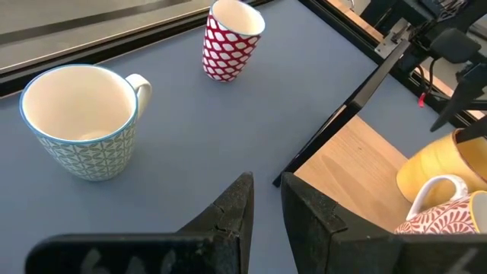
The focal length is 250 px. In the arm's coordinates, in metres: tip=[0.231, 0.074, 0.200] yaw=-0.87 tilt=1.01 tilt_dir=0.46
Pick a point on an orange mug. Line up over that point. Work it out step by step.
Orange mug: pixel (447, 157)
Spot straight below the gripper: (188, 259)
Error right in the image ≈ 0.279 m
Error up in the image ≈ 0.109 m
Image right, in the arm's axes = (cos(yaw), sin(yaw)) = (cos(-0.87), sin(-0.87)) = (0.645, -0.764)
Image up, in the arm's axes = (-sin(yaw), cos(yaw)) = (0.764, 0.645)
Move = error right × image right + error up × image up = 0.279 × (0.645, -0.764) + 0.109 × (0.764, 0.645) = (0.263, -0.143) m
New position = tip + move = (0.231, 0.074) + (0.263, -0.143) = (0.494, -0.069) m
Distance to move = √(0.263² + (-0.143)²) = 0.299 m
Lined up already (within 0.02 m)? 0.299 ≥ 0.02, so no
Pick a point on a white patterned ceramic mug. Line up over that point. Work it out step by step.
White patterned ceramic mug: pixel (84, 105)
Spot straight below the gripper: (188, 259)
Error right in the image ≈ -0.136 m
Error up in the image ≈ 0.127 m
Image right, in the arm's axes = (cos(yaw), sin(yaw)) = (cos(-0.87), sin(-0.87)) = (0.645, -0.764)
Image up, in the arm's axes = (-sin(yaw), cos(yaw)) = (0.764, 0.645)
Move = error right × image right + error up × image up = -0.136 × (0.645, -0.764) + 0.127 × (0.764, 0.645) = (0.009, 0.186) m
New position = tip + move = (0.231, 0.074) + (0.009, 0.186) = (0.240, 0.260) m
Distance to move = √(0.009² + 0.186²) = 0.186 m
Lined up already (within 0.02 m)? 0.186 ≥ 0.02, so no
